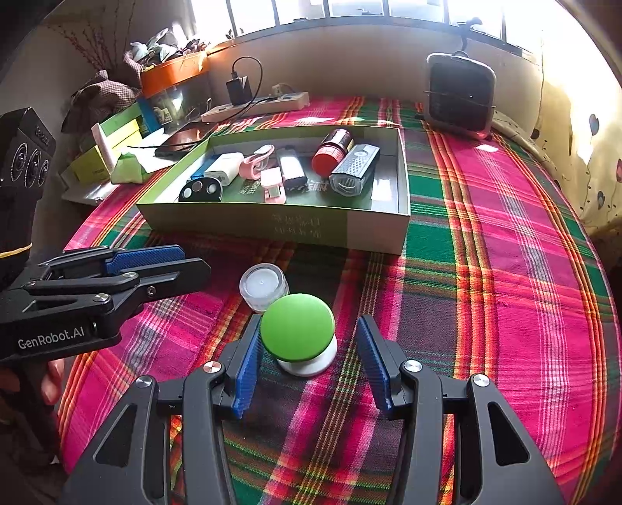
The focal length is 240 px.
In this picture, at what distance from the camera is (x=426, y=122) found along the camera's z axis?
1.034ft

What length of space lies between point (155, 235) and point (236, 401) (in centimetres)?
20.5

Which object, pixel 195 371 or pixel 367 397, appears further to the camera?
pixel 367 397

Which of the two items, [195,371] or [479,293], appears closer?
[195,371]

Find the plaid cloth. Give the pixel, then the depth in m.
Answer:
(486, 310), 0.116 m

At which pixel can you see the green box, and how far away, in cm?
(272, 225), 16.2 cm

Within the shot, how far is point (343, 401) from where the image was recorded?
0.101 metres

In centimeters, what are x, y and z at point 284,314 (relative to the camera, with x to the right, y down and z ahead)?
(-1.1, 2.3, 10.2)

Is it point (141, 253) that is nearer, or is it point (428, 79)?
point (141, 253)

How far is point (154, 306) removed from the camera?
15.1cm

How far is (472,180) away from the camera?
201 mm

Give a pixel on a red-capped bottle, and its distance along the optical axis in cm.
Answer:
(331,152), 19.8 cm

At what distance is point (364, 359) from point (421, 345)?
40 mm

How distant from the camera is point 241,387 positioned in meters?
0.071

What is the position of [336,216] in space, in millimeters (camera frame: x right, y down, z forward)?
(16, -26, 140)

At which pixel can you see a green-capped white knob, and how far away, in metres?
(297, 337), 0.095 metres

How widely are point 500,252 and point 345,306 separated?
0.429 feet

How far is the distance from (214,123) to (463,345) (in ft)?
1.775

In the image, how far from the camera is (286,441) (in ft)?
0.299

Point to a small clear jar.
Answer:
[263,286]

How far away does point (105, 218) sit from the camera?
26.7cm

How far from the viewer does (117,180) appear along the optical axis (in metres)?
0.301
